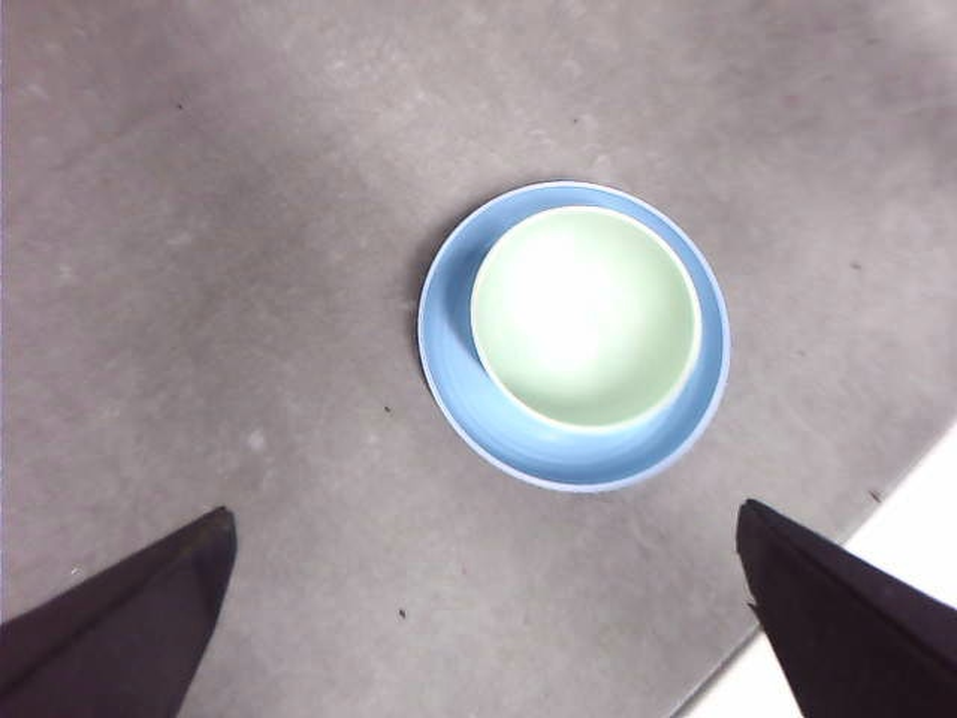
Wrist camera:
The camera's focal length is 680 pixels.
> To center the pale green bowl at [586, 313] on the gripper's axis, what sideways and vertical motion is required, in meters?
It's 0.064 meters right and 0.059 meters down in the gripper's frame.
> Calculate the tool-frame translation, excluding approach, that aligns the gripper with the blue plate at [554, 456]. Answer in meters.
Aligning the claw with the blue plate at [554, 456] in the gripper's frame takes 0.039 meters right and 0.136 meters down.
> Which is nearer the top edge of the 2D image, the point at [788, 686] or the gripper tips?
The gripper tips are nearer the top of the 2D image than the point at [788, 686].
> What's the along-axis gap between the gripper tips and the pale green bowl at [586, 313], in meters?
0.331 meters more.
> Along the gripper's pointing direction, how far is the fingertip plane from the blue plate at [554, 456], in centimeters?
The blue plate at [554, 456]: 27.4 centimeters.
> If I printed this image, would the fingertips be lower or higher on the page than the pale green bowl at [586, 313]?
The fingertips are lower in the image.
